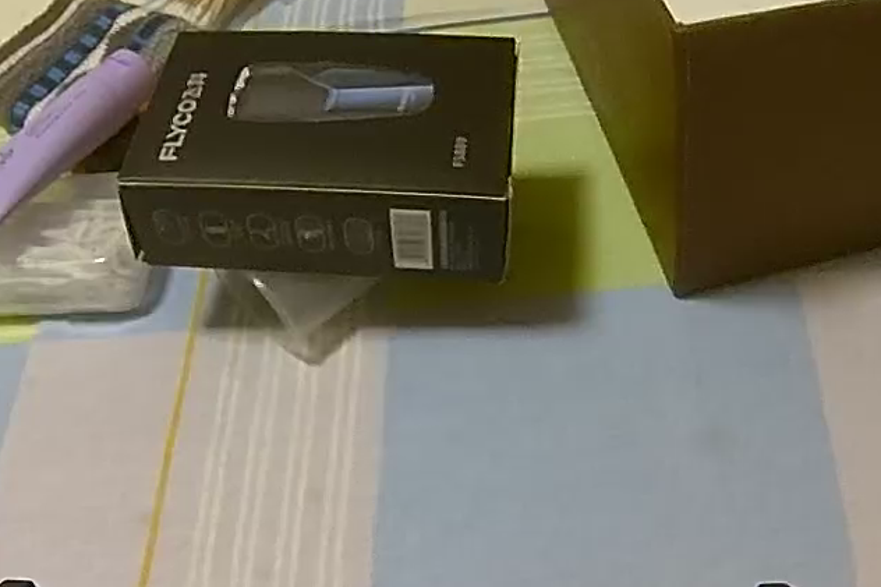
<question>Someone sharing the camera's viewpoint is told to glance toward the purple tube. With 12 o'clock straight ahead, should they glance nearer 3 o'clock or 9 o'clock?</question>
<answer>9 o'clock</answer>
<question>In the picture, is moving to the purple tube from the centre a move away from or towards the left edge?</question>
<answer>towards</answer>
